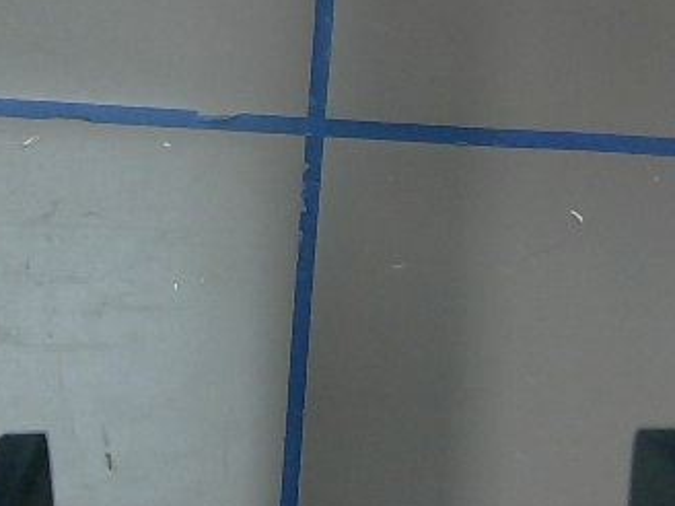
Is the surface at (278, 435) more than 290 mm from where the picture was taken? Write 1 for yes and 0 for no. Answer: 1
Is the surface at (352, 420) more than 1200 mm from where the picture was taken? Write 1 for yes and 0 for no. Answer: 0
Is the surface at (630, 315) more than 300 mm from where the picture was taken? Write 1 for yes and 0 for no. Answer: 1
